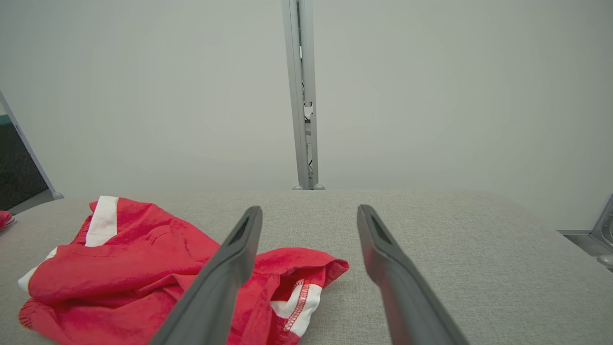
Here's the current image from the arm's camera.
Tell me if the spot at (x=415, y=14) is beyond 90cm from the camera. No
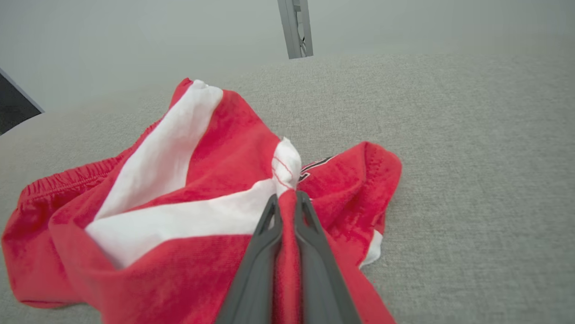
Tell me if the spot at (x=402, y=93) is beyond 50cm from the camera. No
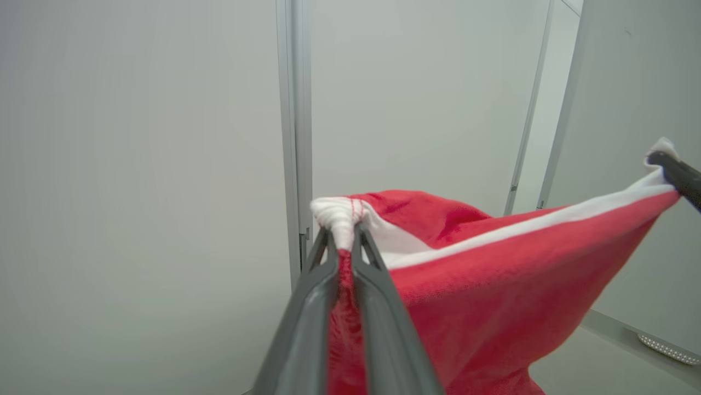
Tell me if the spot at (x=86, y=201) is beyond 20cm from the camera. Yes
